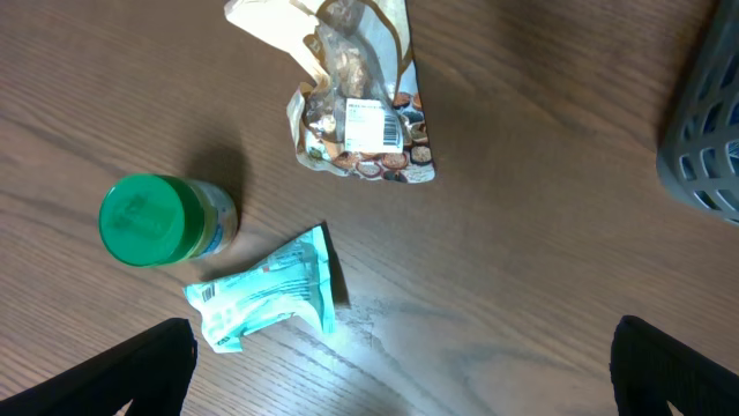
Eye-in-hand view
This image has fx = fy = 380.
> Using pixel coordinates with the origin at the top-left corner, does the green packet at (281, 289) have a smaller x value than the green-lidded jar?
No.
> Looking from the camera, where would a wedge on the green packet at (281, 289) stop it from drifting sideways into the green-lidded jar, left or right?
Left.
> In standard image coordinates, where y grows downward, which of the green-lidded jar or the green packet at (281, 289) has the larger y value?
The green packet.
